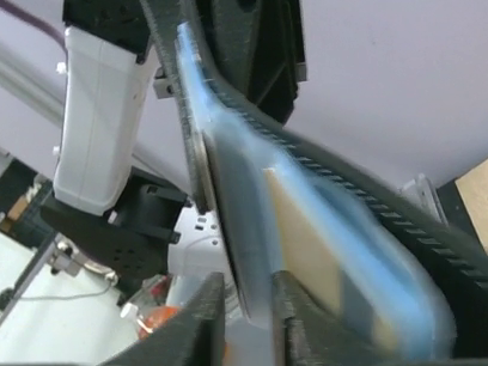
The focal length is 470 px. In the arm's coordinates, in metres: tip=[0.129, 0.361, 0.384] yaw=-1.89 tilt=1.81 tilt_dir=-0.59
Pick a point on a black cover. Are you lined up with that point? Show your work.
Black cover: at (447, 264)
Where the gripper would land if lowered straight down: below the picture
Gap right in the picture ≈ 0.052 m
Gap up in the picture ≈ -0.034 m (as if seen from straight overhead; perspective puts the point's pixel above the landing spot)
Picture right, in the arm's axes = (cos(yaw), sin(yaw)) = (cos(-1.89), sin(-1.89)) = (-0.314, -0.949)
Picture up, in the arm's axes = (-sin(yaw), cos(yaw)) = (0.949, -0.314)
Move = gap right · picture right + gap up · picture up = 0.052 · (-0.314, -0.949) + (-0.034) · (0.949, -0.314) = (-0.049, -0.039) m
Goal = tip + move = (0.129, 0.361) + (-0.049, -0.039) = (0.080, 0.322) m
Distance to move = √((-0.049)² + (-0.039)²) = 0.063 m
Lined up (within 0.02 m)? 0.063 ≥ 0.02, so no
